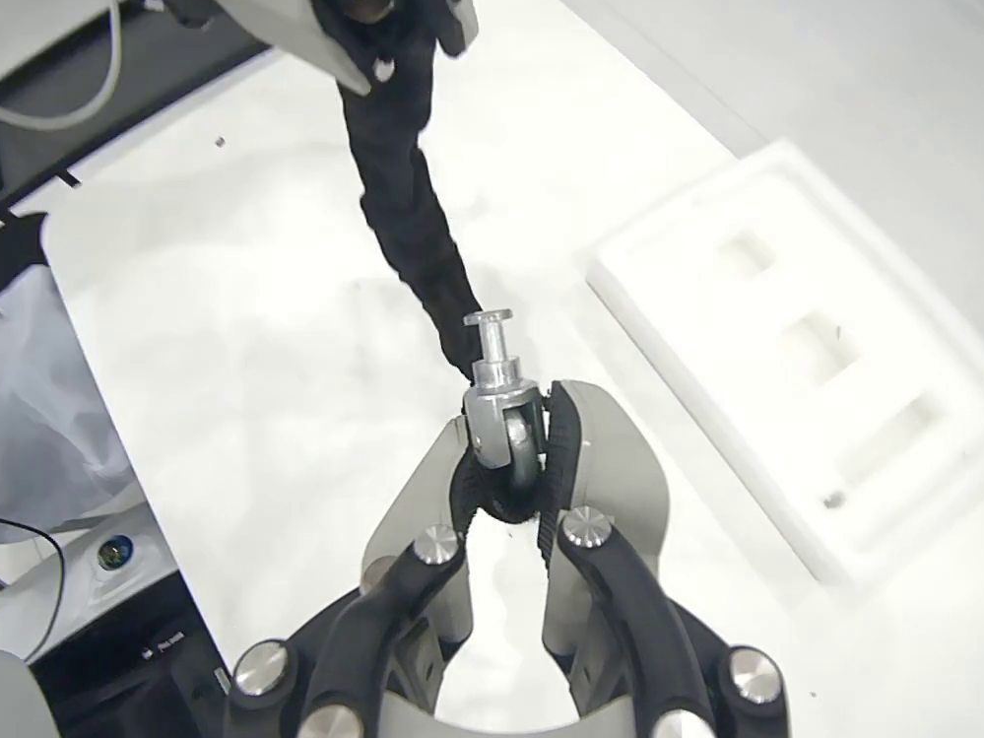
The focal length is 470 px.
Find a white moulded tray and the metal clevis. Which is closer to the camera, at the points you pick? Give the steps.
White moulded tray: at (678, 233), depth: about 38.6 cm
Metal clevis: at (501, 412), depth: about 11.3 cm
Compare the depths: 11.3 < 38.6
Answer: metal clevis
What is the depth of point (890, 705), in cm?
31.6
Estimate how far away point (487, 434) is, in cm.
11.3
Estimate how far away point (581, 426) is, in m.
0.11
